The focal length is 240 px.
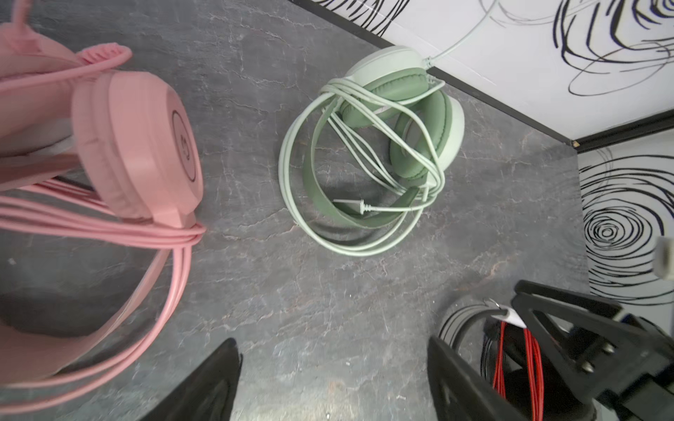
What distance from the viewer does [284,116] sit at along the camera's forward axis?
28.1cm

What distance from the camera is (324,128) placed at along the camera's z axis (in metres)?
0.303

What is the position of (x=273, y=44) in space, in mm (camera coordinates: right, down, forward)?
(-74, -193, 286)

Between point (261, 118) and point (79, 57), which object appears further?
point (261, 118)

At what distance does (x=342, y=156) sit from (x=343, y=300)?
0.553ft

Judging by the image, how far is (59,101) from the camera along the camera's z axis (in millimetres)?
132

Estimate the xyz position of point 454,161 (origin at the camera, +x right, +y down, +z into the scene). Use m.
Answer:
(0.200, -0.083, 0.395)

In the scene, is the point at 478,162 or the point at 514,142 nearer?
the point at 478,162

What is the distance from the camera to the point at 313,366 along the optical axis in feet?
0.857

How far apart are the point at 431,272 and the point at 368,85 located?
0.254 metres

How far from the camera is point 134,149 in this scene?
13.8cm

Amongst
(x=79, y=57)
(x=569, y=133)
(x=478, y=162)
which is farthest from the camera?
(x=569, y=133)

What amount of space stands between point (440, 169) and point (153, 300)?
306mm

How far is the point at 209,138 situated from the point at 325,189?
135mm

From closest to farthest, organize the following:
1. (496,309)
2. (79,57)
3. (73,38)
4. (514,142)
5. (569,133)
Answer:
(79,57) → (73,38) → (496,309) → (514,142) → (569,133)

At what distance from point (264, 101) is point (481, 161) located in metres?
0.380

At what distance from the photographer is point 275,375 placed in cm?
24.4

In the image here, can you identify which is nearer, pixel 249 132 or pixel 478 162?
pixel 249 132

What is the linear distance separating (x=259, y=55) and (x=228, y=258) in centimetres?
22.0

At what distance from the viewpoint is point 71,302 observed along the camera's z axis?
18.8cm

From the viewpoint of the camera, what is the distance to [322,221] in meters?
0.286

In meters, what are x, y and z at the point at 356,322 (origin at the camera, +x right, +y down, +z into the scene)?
(0.027, 0.125, 0.289)

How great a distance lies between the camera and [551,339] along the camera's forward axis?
8.18 inches
